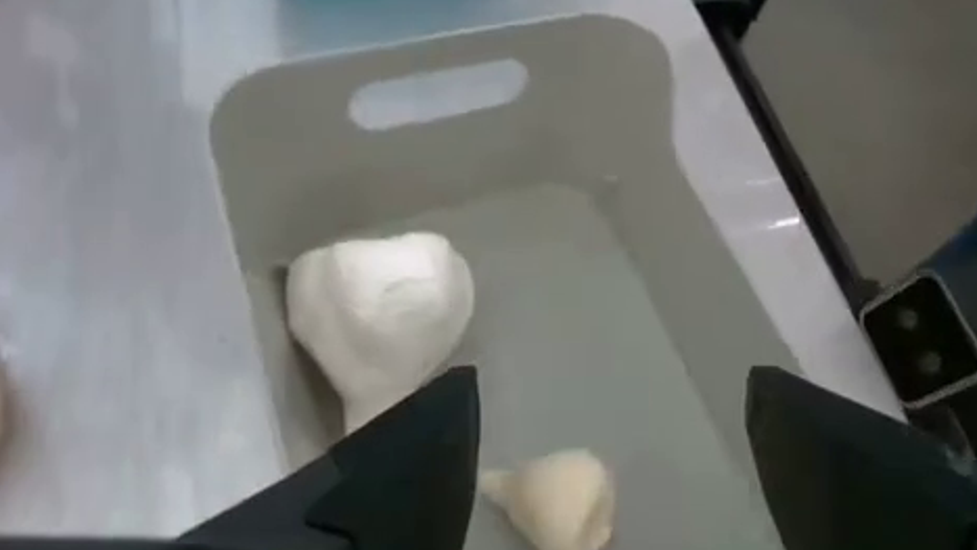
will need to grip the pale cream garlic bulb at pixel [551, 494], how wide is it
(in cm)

about 3.4 cm

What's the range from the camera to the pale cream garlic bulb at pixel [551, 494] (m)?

about 0.199 m

